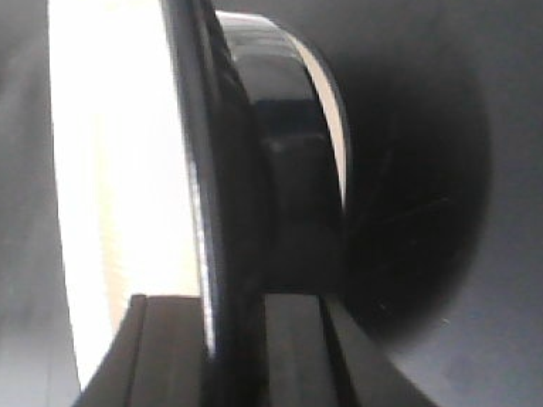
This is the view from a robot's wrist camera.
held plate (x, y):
(114, 111)
